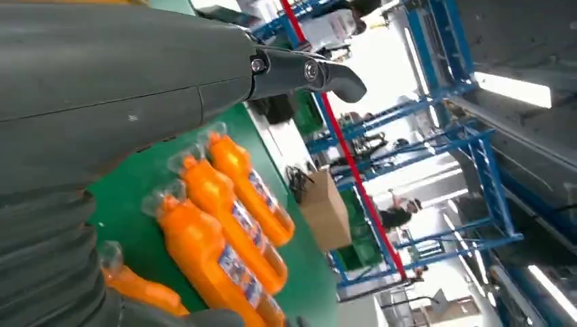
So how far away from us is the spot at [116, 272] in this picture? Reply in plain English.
The camera is 250 millimetres from the spot at [116, 272].

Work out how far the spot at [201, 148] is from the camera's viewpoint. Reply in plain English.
Around 450 millimetres.

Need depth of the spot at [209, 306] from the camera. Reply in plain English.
Roughly 374 millimetres.

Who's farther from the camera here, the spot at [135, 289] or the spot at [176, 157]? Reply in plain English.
Probably the spot at [176, 157].

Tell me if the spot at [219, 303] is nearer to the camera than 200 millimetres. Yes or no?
No

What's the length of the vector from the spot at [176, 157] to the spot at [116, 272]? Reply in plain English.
Roughly 218 millimetres in a straight line.

